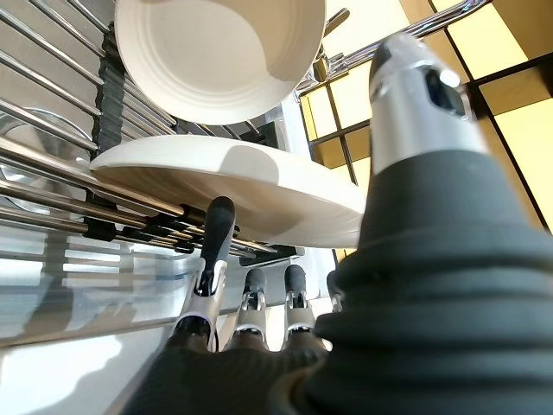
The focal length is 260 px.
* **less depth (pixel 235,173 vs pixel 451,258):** pixel 451,258
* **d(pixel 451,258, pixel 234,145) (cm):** 9.3
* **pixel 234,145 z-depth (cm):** 11.6
